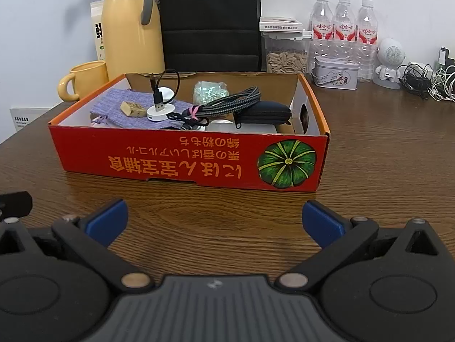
Q1. From this view, does the black pouch located at [264, 112] appear wider than 1 cm?
A1. yes

Q2. The black pouch located at [264, 112] is where the white charger puck located at [160, 113] has to end up. Which way does it move, left or right?
A2. right

Q3. To drag the purple cloth located at [107, 105] across to the red cardboard box located at [190, 159], does it go up or down in the image?
A3. down

Q4. quick one: does the purple cloth located at [107, 105] move right or left to get to the red cardboard box located at [190, 159]?
A4. right

